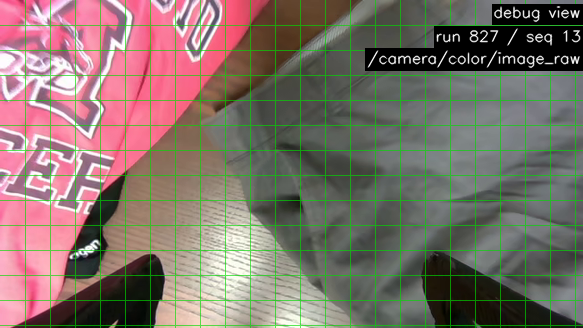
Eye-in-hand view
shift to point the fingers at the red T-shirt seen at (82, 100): Left: 16.6 centimeters / up: 1.6 centimeters
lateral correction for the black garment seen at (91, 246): Left
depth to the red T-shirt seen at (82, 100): 23.1 centimeters
